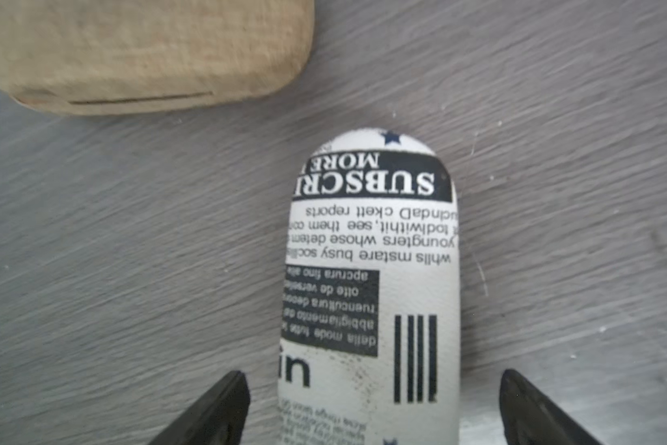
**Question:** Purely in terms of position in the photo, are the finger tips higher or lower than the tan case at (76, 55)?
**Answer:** lower

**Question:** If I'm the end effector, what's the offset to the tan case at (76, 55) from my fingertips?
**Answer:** 108 mm left, 97 mm up, 56 mm forward

